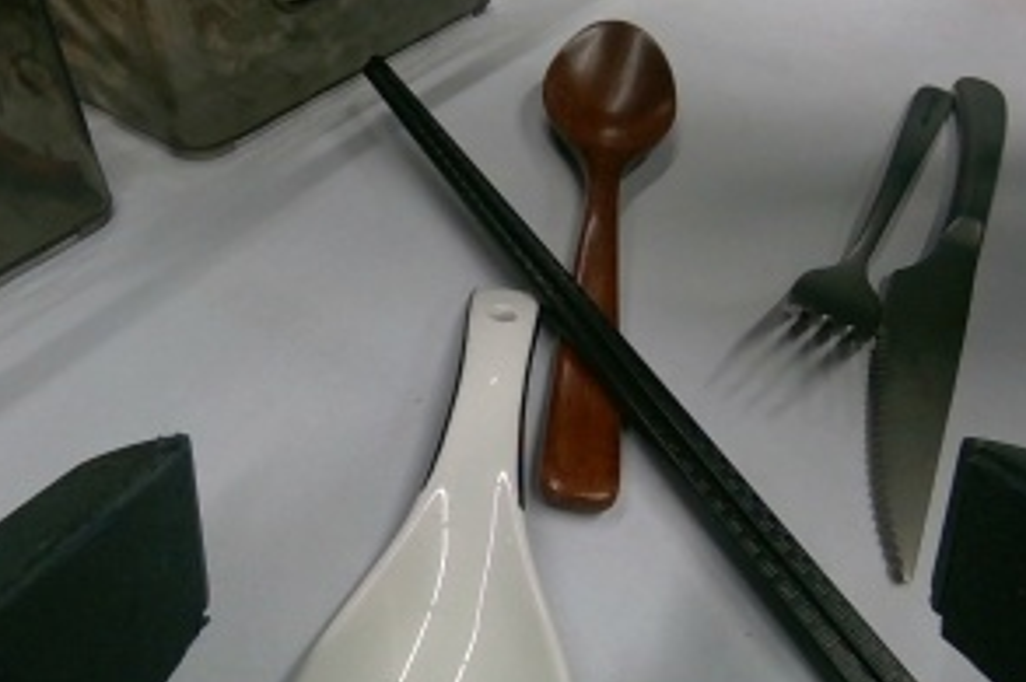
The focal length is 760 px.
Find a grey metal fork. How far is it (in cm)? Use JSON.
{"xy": [866, 239], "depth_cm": 21.8}
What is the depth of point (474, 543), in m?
0.133
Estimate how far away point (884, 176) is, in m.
0.244
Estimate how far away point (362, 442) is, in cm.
15.9
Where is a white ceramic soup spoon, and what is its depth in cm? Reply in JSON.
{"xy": [446, 638], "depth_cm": 12.2}
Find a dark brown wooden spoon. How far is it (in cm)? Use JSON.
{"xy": [597, 218], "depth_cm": 19.9}
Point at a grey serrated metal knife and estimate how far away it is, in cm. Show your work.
Pixel: (929, 323)
Endpoints: (883, 317), (965, 334)
Apparent span = √((965 − 883)² + (334 − 317)²) = 84 px
Physical span ≈ 2.1 cm
Distance = focal length × physical span ÷ apparent span = 760 × 2.1 ÷ 84 = 19.0 cm
